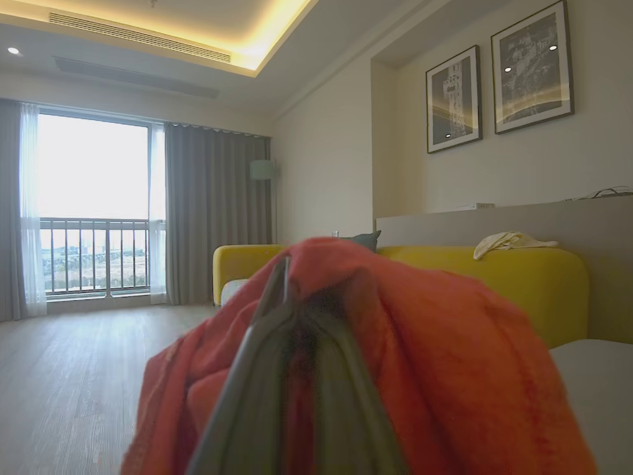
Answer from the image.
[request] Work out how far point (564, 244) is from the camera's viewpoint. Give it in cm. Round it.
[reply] around 138 centimeters
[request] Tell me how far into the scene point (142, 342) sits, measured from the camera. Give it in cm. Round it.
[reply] around 225 centimeters
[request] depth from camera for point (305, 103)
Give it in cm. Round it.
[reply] around 346 centimeters
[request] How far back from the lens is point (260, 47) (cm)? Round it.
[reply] around 293 centimeters
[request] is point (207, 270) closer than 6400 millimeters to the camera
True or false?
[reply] true
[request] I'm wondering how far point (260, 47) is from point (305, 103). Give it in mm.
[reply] around 735 millimeters
